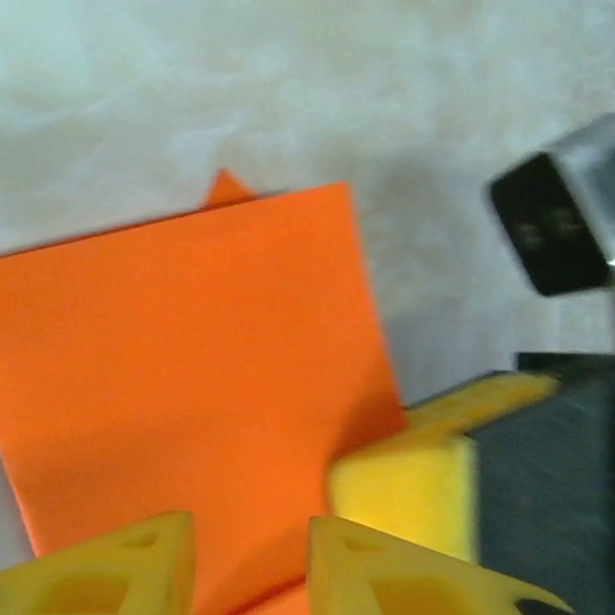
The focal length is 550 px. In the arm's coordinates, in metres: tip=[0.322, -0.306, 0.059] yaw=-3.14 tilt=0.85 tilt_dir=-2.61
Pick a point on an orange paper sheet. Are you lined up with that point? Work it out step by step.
Orange paper sheet: pixel (189, 363)
Going straight down, the gripper lands at: (131, 489)
Gap right in the picture ≈ 0.014 m
Gap up in the picture ≈ 0.027 m
Picture right, in the arm's axes = (cos(yaw), sin(yaw)) = (cos(-3.14), sin(-3.14)) = (-1.000, -0.002)
Picture up, in the arm's axes = (-sin(yaw), cos(yaw)) = (0.002, -1.000)
Move = gap right * picture right + gap up * picture up = 0.014 * (-1.000, -0.002) + 0.027 * (0.002, -1.000) = (-0.014, -0.027) m
Goal = tip + move = (0.322, -0.306) + (-0.014, -0.027) = (0.308, -0.333) m
Distance to move = sqrt((-0.014)^2 + (-0.027)^2) = 0.030 m
Lined up (within 0.02 m)? 0.030 >= 0.02, so no
